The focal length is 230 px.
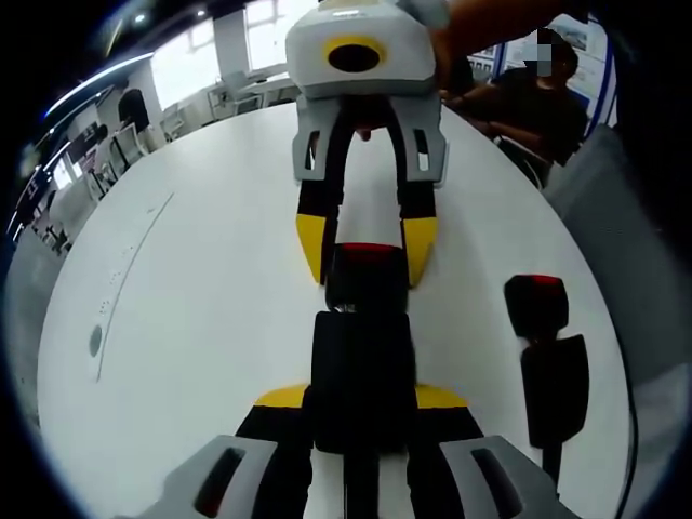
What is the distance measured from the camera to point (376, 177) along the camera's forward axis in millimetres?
240

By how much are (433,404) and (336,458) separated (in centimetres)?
6.9

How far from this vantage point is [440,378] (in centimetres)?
12.6

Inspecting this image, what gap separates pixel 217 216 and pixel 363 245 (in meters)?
0.18

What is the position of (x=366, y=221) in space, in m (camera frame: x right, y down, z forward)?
(0.008, -0.050, 0.201)

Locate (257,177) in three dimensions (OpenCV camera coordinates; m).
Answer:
(-0.127, -0.128, 0.254)

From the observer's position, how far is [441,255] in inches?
7.00

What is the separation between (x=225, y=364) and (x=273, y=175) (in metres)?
0.23

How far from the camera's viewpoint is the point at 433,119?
0.366ft

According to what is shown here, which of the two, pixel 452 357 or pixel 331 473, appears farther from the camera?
pixel 452 357

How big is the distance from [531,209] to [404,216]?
218 millimetres

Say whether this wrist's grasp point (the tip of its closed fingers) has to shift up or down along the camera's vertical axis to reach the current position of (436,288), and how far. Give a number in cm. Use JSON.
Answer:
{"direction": "up", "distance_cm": 5.1}

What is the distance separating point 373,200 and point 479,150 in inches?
9.82

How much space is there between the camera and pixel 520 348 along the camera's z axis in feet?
0.43

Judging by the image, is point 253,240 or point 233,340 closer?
point 233,340

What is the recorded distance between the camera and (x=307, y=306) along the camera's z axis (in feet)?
0.51

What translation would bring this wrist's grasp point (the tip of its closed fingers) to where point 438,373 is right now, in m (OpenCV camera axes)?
(0.047, 0.001, 0.012)

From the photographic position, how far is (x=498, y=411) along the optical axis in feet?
0.36

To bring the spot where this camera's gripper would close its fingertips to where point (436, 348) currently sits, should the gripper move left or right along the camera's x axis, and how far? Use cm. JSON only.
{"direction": "right", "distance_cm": 4.8}

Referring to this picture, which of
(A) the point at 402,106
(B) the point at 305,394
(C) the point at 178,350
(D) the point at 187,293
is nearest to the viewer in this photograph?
(B) the point at 305,394

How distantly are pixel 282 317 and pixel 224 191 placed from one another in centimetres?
20.3

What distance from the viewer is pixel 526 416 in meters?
0.10

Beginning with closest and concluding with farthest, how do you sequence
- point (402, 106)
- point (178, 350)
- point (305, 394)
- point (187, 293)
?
point (305, 394), point (402, 106), point (178, 350), point (187, 293)

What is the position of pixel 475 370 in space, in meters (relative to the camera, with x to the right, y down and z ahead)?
(0.077, 0.061, 0.127)

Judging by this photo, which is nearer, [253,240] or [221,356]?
[221,356]

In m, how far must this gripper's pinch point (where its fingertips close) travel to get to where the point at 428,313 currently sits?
0.07

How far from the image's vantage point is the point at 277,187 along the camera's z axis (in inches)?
9.35
